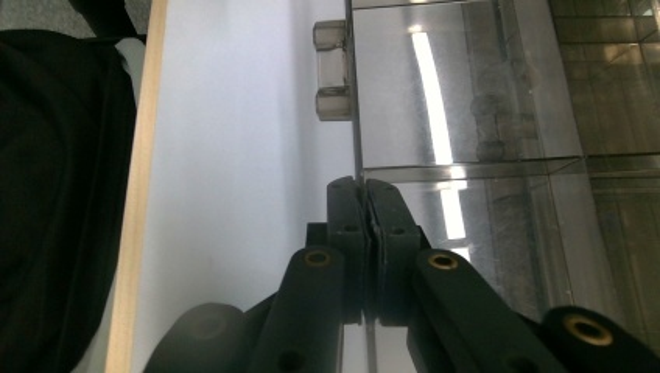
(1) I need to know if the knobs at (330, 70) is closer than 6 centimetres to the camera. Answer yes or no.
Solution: no
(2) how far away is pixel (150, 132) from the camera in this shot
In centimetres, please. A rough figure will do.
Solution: Pixel (150, 132) sits about 20 centimetres away.
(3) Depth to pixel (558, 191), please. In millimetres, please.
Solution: Pixel (558, 191) sits about 184 millimetres away.
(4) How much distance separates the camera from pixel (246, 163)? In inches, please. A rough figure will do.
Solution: Maybe 8 inches.
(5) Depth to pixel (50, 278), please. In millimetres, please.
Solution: The depth is 239 millimetres.
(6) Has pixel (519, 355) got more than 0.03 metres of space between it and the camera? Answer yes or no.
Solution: yes
